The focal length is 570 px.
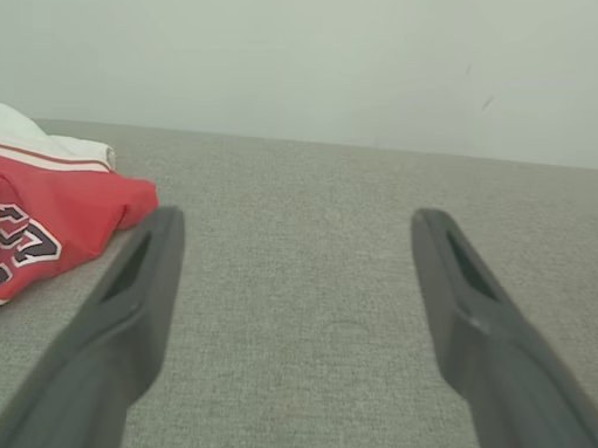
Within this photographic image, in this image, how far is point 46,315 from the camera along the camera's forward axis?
26.3 centimetres

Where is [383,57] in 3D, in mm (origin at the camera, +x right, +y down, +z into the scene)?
(95, -186, 624)

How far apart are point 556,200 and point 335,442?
0.287 meters

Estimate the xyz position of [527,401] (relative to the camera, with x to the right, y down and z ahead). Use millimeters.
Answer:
(28, 22, 69)

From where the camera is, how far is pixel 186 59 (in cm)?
61.6

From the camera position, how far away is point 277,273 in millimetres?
306

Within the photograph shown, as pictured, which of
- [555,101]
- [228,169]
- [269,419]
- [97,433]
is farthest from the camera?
[555,101]

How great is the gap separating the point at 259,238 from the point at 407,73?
1.255ft

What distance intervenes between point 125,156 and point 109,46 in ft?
0.820

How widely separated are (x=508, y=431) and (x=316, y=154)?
1.274ft

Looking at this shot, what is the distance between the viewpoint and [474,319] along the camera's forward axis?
0.263 ft

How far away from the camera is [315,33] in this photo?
608 millimetres

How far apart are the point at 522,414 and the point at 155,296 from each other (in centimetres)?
5.4

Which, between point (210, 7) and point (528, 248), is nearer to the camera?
point (528, 248)

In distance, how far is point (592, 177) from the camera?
48.2 cm

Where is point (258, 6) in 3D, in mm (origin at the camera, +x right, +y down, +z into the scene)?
(-43, -234, 592)

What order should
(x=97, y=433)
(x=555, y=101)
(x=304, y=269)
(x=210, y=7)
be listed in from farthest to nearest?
(x=555, y=101) > (x=210, y=7) > (x=304, y=269) > (x=97, y=433)

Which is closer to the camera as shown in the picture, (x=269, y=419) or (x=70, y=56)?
(x=269, y=419)

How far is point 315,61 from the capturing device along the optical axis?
2.046ft

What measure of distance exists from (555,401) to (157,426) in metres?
0.188

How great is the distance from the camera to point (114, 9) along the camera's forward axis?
0.587 m

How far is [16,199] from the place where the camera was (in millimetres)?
299
